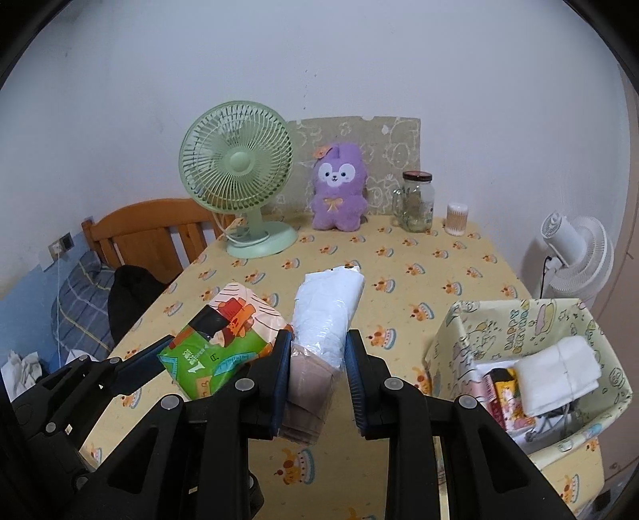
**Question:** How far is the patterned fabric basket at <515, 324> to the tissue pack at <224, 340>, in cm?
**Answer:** roughly 25.9 cm

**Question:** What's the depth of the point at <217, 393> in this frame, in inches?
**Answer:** roughly 2.8 in

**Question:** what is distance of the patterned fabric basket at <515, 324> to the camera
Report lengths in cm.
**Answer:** roughly 18.7 cm

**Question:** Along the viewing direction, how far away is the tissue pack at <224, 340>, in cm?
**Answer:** roughly 12.3 cm

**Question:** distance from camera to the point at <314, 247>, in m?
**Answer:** roughly 0.530 m

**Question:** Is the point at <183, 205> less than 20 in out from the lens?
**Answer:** no

